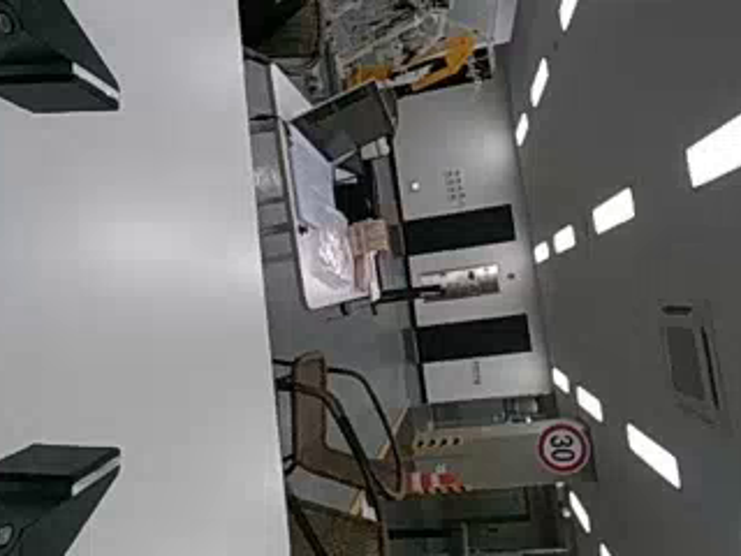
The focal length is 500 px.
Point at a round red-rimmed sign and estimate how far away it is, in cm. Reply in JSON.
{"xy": [563, 443], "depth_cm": 444.4}
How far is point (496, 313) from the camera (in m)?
9.587
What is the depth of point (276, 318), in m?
3.201
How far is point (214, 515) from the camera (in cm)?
45.2
